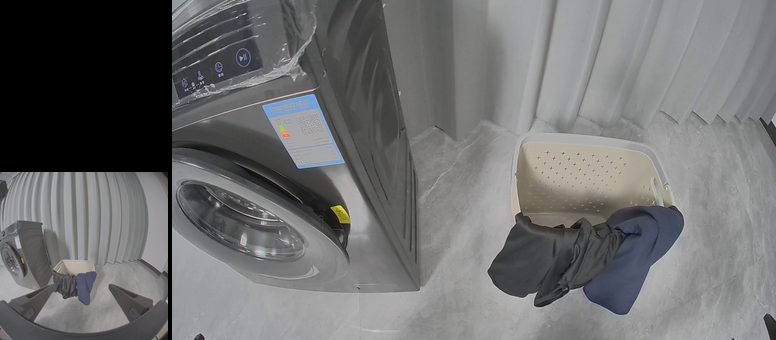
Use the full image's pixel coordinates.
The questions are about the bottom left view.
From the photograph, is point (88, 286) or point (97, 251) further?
point (97, 251)

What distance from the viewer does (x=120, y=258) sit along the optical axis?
1161mm

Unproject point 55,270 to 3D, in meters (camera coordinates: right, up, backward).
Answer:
(-0.274, -0.140, -0.516)

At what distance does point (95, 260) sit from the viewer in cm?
110.3

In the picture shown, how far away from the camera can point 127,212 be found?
0.763 meters

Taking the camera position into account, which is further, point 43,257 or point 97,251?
point 97,251

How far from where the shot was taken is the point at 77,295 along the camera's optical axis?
513 millimetres

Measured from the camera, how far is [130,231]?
3.119ft

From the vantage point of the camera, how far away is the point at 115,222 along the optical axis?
858mm

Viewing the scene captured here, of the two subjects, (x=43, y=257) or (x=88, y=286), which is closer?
(x=88, y=286)

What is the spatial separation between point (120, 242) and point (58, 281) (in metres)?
1.235

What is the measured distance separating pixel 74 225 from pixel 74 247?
0.364m

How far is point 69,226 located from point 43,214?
1.519ft

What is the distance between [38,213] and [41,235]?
1.624 ft

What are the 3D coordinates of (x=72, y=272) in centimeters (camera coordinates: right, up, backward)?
(-14.7, -20.9, -73.0)

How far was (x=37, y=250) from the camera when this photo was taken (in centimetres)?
53.3

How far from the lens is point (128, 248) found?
1.096 metres

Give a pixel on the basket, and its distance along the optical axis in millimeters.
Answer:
(74,267), 697 millimeters
